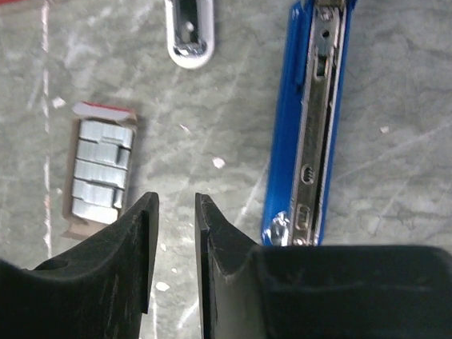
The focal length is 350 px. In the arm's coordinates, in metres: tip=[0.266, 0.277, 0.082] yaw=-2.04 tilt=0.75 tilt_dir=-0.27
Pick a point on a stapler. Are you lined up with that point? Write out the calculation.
Stapler: at (316, 45)
Where the gripper would land, going straight down: (202, 174)
Offset right in the image: about 0.062 m
Offset up in the image: about 0.073 m
Image right, in the arm's axes = (cos(yaw), sin(yaw)) = (cos(-2.04), sin(-2.04)) = (-0.452, -0.892)
Image up, in the arm's axes = (-sin(yaw), cos(yaw)) = (0.892, -0.452)
Move = offset right * image right + offset up * image up = 0.062 * (-0.452, -0.892) + 0.073 * (0.892, -0.452) = (0.037, -0.088) m
Target = tip + move = (0.266, 0.277) + (0.037, -0.088) = (0.303, 0.189) m
Length of the move = sqrt(0.037^2 + (-0.088)^2) = 0.095 m
Lined up (within 0.02 m)? 0.095 >= 0.02, so no
